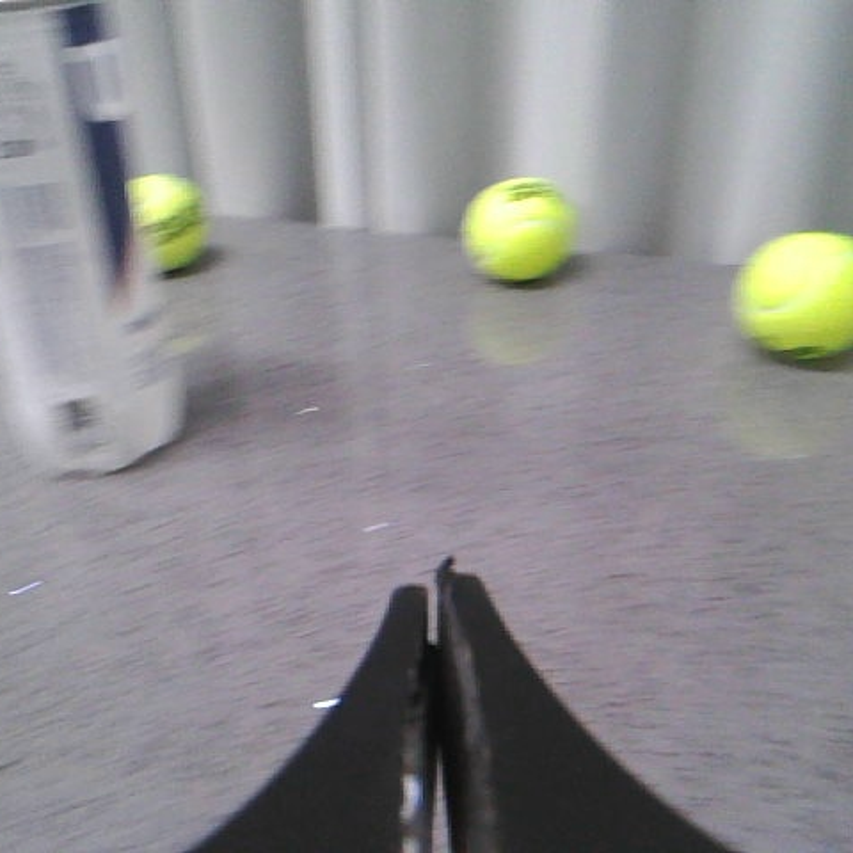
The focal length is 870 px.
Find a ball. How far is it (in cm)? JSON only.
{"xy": [809, 297], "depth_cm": 45.1}
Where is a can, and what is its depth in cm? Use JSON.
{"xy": [23, 79], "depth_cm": 32.3}
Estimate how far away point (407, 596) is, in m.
0.10
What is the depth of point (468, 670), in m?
0.09
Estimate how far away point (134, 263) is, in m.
0.39
